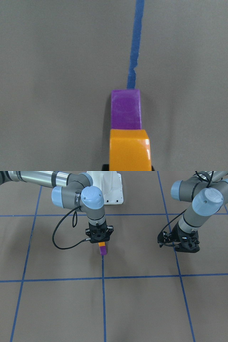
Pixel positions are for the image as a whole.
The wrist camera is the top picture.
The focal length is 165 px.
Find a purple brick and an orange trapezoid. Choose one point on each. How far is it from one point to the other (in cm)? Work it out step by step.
Purple brick: pixel (125, 108), depth: about 17.0 cm
Orange trapezoid: pixel (129, 150), depth: about 12.7 cm
Difference across the image: about 2.6 cm
Depth difference = 17.0 - 12.7 = 4.3 cm
Straight-line distance = sqrt(difference across the image^2 + depth difference^2) = sqrt(2.6^2 + 4.3^2) = 5.0 cm
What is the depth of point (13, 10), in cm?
20.7
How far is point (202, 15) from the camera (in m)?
0.19
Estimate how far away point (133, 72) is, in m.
0.20
